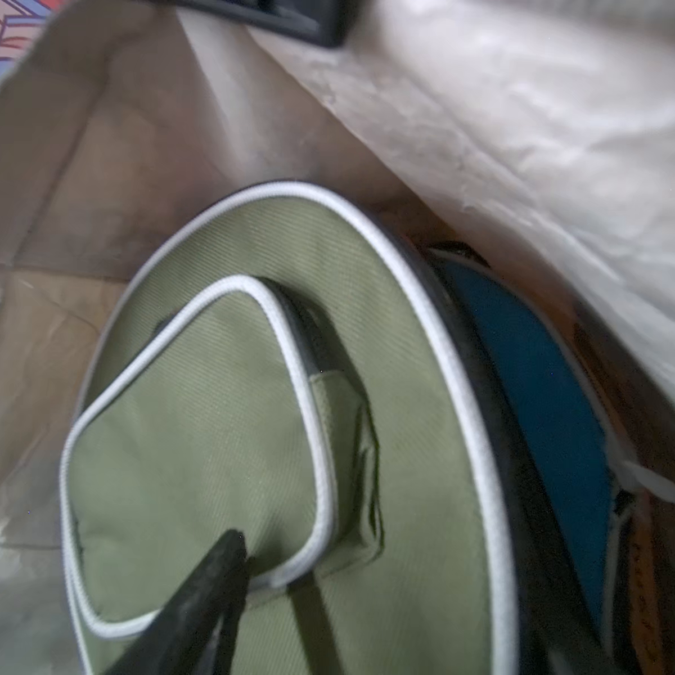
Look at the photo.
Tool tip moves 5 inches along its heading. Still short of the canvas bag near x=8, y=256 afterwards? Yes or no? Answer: no
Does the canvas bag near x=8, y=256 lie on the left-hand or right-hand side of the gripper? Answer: left
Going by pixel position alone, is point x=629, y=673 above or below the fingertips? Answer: below
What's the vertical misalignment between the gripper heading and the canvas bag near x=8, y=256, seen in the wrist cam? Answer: 2 inches up
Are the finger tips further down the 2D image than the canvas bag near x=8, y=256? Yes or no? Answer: yes
